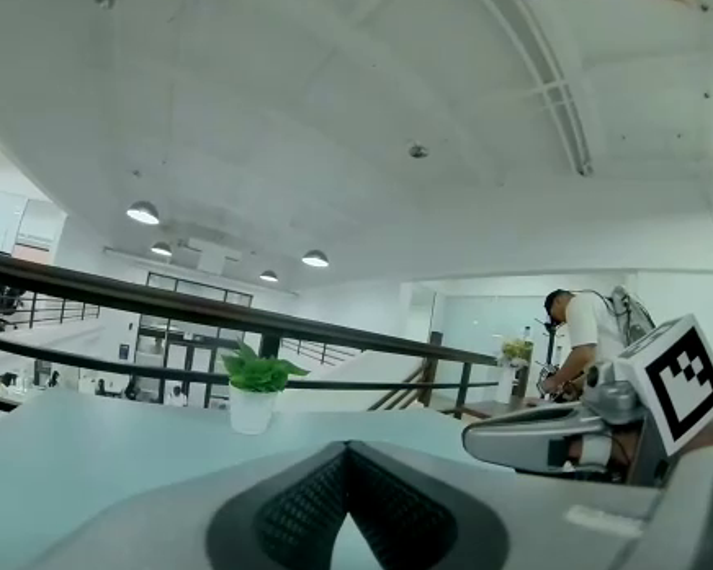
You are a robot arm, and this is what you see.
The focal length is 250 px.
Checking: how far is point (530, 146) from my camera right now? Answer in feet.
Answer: 8.5 feet
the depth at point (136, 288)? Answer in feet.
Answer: 1.7 feet
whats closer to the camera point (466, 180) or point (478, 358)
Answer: point (478, 358)
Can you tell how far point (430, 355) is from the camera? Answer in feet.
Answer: 4.2 feet
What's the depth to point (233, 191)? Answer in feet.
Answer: 14.5 feet
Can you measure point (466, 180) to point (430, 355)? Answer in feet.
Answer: 10.8 feet
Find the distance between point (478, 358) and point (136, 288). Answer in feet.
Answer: 6.3 feet
